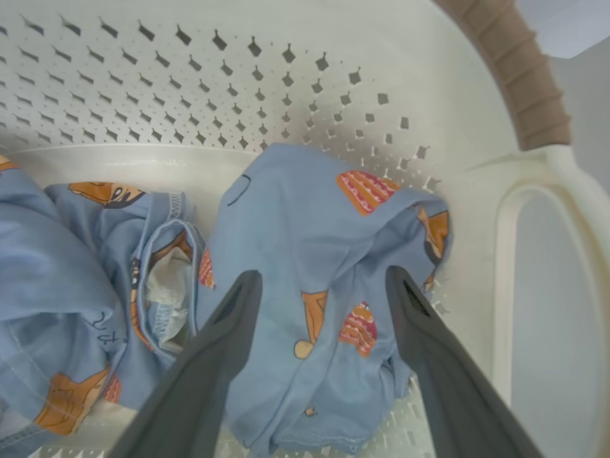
Please compare the basket seen at (283, 82) and point (78, 349) and say which is nearer to the camera. Answer in JSON.
Answer: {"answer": "basket seen at (283, 82)"}
Please compare the clothes seen at (316, 223) and point (125, 200) and say which is nearer to the camera. Answer in JSON.
Answer: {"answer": "clothes seen at (316, 223)"}
Please compare point (601, 171) and point (65, 137) and say which is nearer to the camera. Answer in JSON.
Answer: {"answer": "point (65, 137)"}
